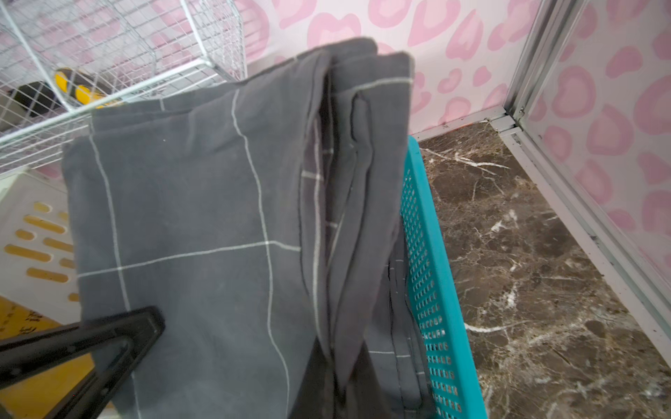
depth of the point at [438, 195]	15.0in
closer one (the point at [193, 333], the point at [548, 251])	the point at [193, 333]
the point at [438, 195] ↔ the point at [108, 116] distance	15.3in
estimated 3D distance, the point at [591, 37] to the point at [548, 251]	10.6in
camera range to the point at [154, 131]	5.0in
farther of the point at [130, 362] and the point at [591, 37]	the point at [591, 37]
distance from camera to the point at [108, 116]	5.2in
